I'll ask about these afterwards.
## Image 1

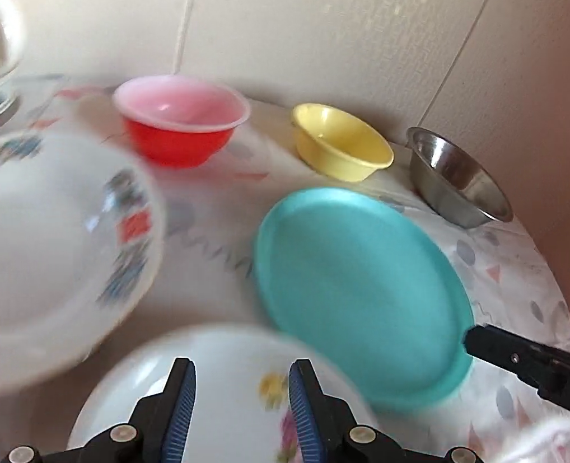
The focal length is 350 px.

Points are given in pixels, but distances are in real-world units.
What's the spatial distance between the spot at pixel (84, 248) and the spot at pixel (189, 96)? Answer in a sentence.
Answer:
The Euclidean distance from the spot at pixel (84, 248) to the spot at pixel (189, 96) measures 18.1 centimetres.
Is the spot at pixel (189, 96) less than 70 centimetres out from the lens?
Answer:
Yes.
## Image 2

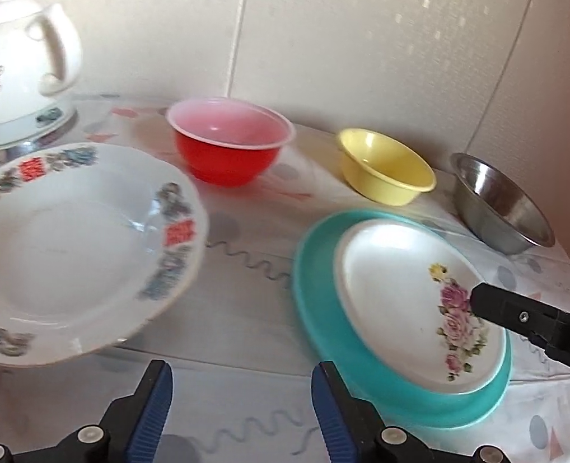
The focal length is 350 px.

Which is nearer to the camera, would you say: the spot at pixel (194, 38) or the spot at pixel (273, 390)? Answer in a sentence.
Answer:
Comparing how far the spot at pixel (194, 38) and the spot at pixel (273, 390) are from the camera, the nearer is the spot at pixel (273, 390).
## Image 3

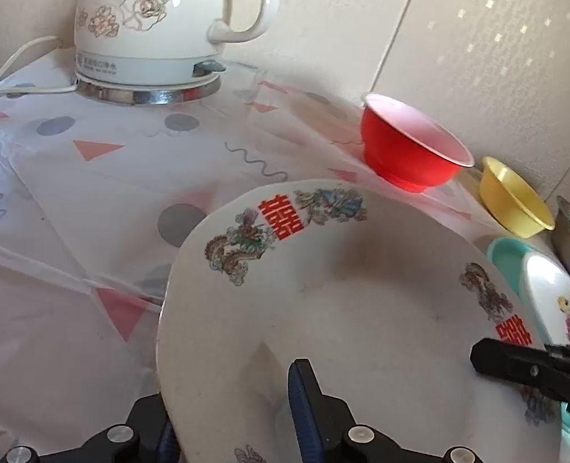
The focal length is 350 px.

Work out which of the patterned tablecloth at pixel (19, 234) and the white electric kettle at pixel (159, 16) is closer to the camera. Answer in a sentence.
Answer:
When the patterned tablecloth at pixel (19, 234) and the white electric kettle at pixel (159, 16) are compared by distance to the camera, the closer is the patterned tablecloth.
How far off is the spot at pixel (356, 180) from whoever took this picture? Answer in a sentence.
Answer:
Along the camera's viewing axis, the spot at pixel (356, 180) is 26.6 centimetres out.
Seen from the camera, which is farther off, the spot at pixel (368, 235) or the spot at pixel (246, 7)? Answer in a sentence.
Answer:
Of the spot at pixel (368, 235) and the spot at pixel (246, 7), the more distant from the viewpoint is the spot at pixel (246, 7).
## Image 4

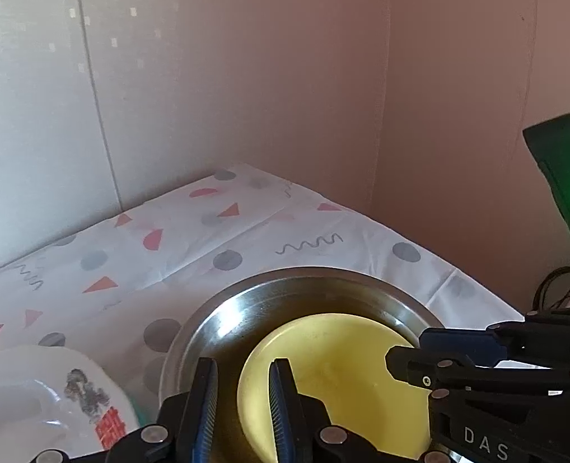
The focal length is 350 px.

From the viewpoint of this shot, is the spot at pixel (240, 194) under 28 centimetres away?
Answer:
No.
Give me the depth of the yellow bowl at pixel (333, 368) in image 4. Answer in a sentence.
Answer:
The yellow bowl at pixel (333, 368) in image 4 has a depth from the camera of 19.6 centimetres.
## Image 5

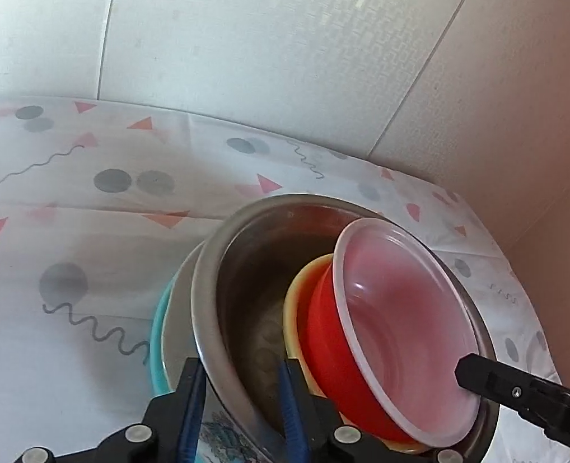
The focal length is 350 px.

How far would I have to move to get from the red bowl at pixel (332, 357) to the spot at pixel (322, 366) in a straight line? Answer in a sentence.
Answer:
The distance from the red bowl at pixel (332, 357) to the spot at pixel (322, 366) is 0.6 centimetres.
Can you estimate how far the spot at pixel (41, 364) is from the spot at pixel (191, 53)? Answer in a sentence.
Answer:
The distance from the spot at pixel (191, 53) to the spot at pixel (41, 364) is 31.3 centimetres.
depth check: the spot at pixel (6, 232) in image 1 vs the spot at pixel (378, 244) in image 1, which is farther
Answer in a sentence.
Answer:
Between the spot at pixel (6, 232) in image 1 and the spot at pixel (378, 244) in image 1, the greater distance from the camera belongs to the spot at pixel (378, 244) in image 1.
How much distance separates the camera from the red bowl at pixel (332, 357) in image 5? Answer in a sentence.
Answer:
The red bowl at pixel (332, 357) in image 5 is at a depth of 12.2 centimetres.
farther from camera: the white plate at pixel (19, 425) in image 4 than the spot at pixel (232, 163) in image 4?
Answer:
No.
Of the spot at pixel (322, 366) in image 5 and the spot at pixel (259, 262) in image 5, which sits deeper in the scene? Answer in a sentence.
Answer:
In terms of distance to the camera, between the spot at pixel (322, 366) in image 5 and the spot at pixel (259, 262) in image 5 the larger belongs to the spot at pixel (259, 262) in image 5.
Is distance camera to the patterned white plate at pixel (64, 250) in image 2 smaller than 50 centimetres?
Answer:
Yes.
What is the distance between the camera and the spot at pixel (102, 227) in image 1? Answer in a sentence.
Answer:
The range from the camera to the spot at pixel (102, 227) in image 1 is 19.5 centimetres.
